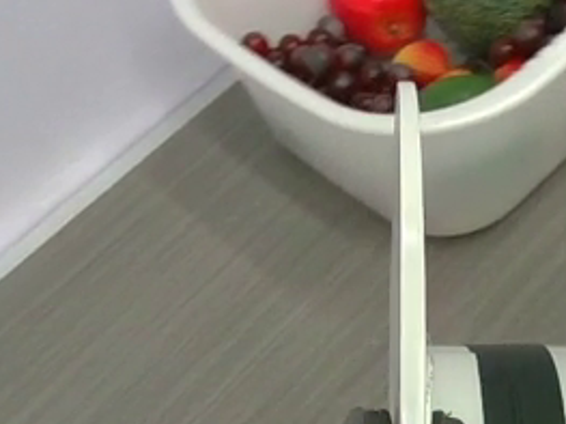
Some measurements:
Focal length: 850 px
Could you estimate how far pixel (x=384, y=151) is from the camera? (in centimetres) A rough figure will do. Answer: 48
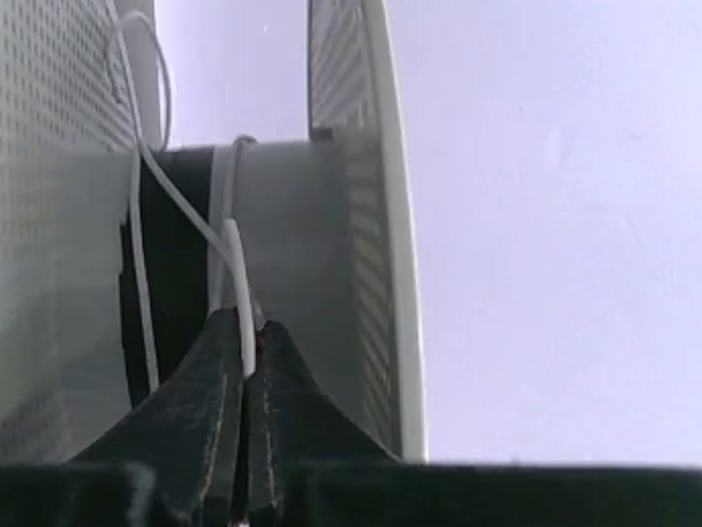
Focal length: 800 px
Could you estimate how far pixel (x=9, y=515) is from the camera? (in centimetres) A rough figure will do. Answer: 3
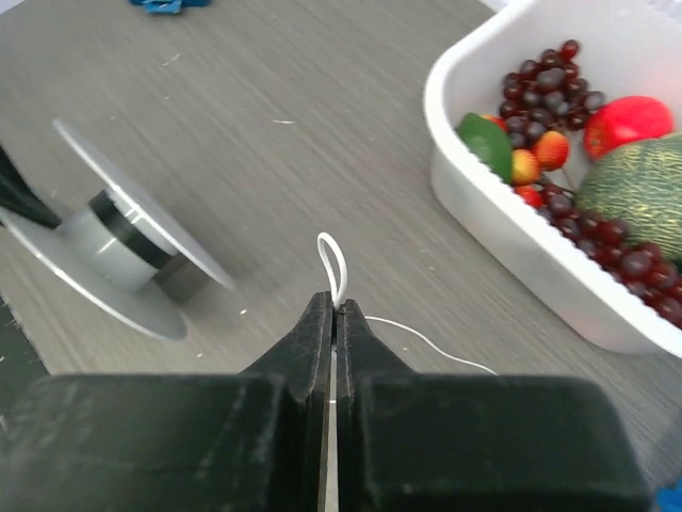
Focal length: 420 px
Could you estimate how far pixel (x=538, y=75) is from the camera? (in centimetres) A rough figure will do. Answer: 43
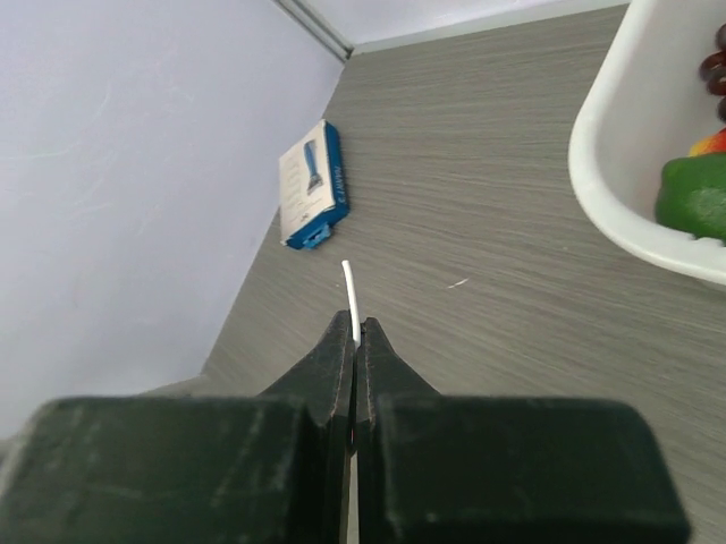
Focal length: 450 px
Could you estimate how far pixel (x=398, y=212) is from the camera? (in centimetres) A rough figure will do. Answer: 57
